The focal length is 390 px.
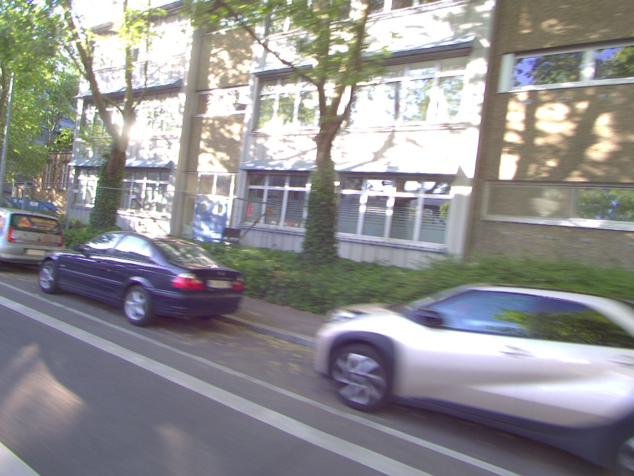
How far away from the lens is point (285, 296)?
890cm

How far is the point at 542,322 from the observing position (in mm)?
3498

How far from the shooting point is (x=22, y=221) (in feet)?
29.8

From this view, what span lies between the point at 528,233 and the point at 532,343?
9343mm

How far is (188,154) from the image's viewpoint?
61.0 feet

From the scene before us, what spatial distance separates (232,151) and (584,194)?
13183 mm

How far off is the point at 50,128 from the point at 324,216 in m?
51.6

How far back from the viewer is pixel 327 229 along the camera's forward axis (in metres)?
10.2

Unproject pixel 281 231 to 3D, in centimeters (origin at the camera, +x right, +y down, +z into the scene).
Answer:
(-139, -24, 1508)

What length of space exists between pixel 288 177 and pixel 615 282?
35.9 ft

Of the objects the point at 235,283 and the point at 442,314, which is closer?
the point at 442,314

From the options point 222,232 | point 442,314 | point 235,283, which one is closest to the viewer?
point 442,314

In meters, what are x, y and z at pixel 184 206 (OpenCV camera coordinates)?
(-6.43, -1.47, 18.60)

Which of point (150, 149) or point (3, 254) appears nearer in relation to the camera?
point (3, 254)

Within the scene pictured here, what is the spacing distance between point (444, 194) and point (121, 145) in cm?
1279

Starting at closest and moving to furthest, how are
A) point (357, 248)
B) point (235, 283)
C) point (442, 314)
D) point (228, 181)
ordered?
point (442, 314) → point (235, 283) → point (357, 248) → point (228, 181)

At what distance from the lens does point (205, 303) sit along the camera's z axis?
19.5ft

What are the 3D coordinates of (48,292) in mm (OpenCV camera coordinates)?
(-5157, 1012, 7196)

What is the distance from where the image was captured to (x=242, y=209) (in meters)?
16.1

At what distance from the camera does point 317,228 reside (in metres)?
10.3

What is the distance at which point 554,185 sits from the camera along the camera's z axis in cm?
1175

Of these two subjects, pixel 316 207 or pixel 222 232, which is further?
pixel 222 232

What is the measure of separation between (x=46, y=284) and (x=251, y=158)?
9.98 metres
